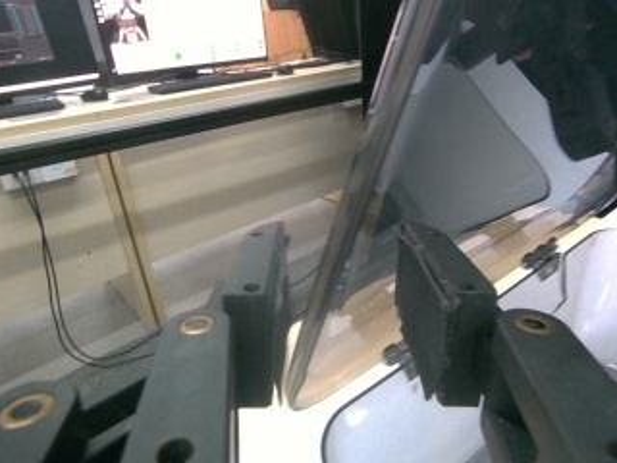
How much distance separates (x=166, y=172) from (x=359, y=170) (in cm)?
128.6

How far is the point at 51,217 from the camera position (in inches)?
43.19

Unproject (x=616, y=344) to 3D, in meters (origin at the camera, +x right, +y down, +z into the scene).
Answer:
(0.196, 0.072, 0.267)

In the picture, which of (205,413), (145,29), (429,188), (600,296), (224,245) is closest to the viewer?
(205,413)

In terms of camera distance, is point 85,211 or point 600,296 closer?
point 600,296

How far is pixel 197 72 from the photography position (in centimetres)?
152.8

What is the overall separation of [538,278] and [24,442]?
0.227 meters

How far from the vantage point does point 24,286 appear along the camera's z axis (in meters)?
1.107

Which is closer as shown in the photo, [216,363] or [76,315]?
[216,363]

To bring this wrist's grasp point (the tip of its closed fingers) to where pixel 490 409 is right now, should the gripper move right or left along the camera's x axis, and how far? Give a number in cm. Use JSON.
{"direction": "right", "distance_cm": 2.4}

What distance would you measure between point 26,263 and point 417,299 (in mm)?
1267

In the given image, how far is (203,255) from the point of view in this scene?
1.807 meters

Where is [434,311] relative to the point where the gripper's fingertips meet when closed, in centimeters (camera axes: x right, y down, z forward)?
(1.6, 0.7, -3.5)

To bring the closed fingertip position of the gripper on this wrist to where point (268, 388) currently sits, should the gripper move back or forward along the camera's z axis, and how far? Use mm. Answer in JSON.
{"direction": "back", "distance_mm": 32}

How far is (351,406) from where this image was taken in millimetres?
135

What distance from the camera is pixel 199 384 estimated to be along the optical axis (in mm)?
58

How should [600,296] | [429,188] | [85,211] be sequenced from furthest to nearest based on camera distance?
1. [85,211]
2. [600,296]
3. [429,188]

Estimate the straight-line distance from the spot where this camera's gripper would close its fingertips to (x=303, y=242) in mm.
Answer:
1779

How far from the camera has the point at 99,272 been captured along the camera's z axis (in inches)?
48.75

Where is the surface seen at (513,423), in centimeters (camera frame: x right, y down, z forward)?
(3.3, 3.1, 6.8)

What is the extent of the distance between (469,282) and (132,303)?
157.3cm

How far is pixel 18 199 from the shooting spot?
3.387ft

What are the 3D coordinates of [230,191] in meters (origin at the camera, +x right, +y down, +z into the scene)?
(-0.271, -0.137, 1.451)

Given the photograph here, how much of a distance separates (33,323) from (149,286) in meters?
0.503

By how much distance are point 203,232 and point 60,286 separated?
0.462 m

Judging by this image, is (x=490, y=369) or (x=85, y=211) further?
(x=85, y=211)

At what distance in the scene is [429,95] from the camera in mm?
94
